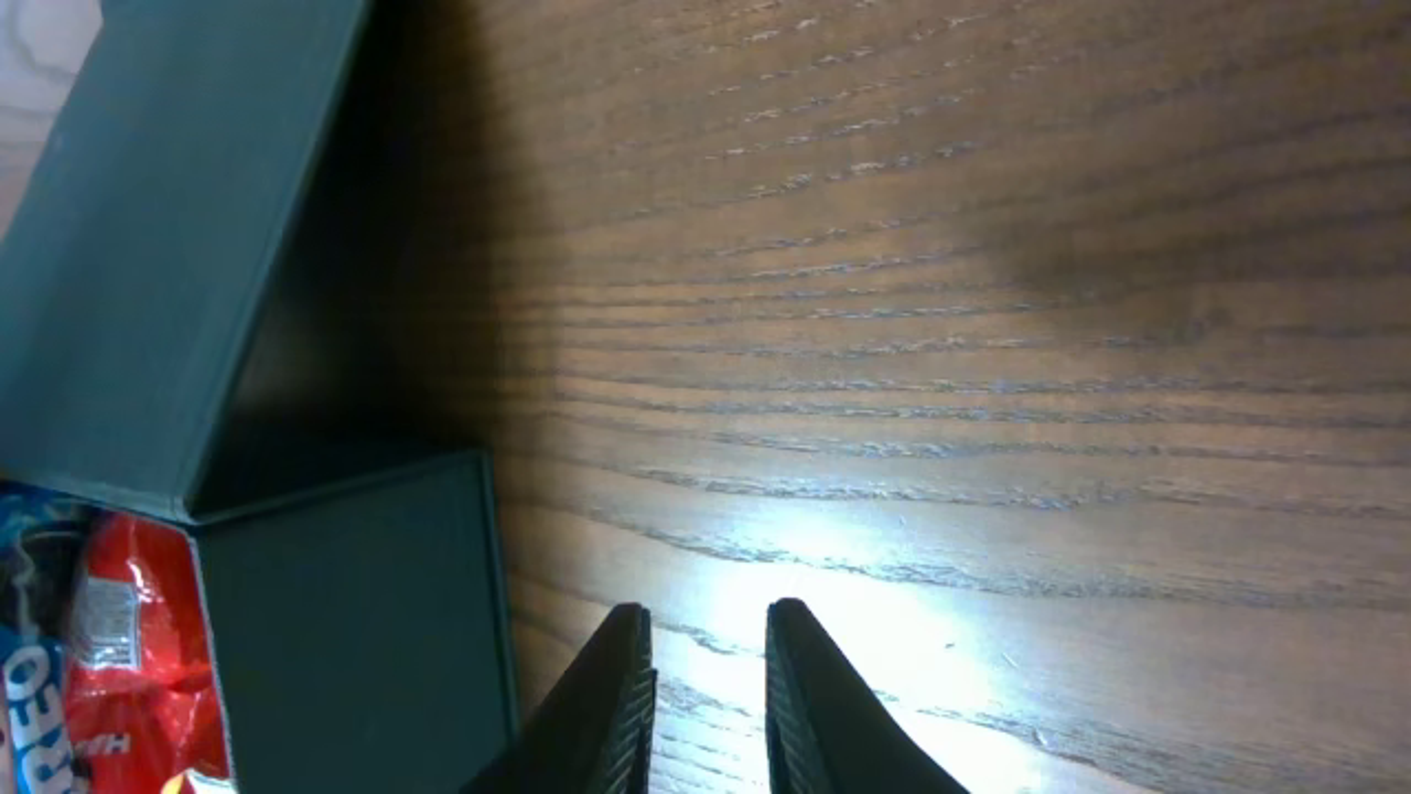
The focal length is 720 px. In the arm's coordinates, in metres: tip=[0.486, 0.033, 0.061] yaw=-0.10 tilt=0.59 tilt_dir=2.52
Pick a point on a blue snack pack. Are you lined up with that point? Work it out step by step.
Blue snack pack: pixel (47, 519)
Where the gripper would land: (861, 513)
Error right in the picture ≈ -0.255 m
Error up in the picture ≈ -0.029 m
Picture right, in the arm's axes = (cos(yaw), sin(yaw)) = (cos(-0.10), sin(-0.10)) = (0.995, -0.100)
Picture up, in the arm's axes = (-sin(yaw), cos(yaw)) = (0.100, 0.995)
Move = error right × picture right + error up × picture up = -0.255 × (0.995, -0.100) + (-0.029) × (0.100, 0.995) = (-0.257, -0.003) m
Target = tip + move = (0.486, 0.033) + (-0.257, -0.003) = (0.229, 0.030) m
Length of the move = √((-0.257)² + (-0.003)²) = 0.257 m
Lined up (within 0.02 m)? 0.257 ≥ 0.02, so no
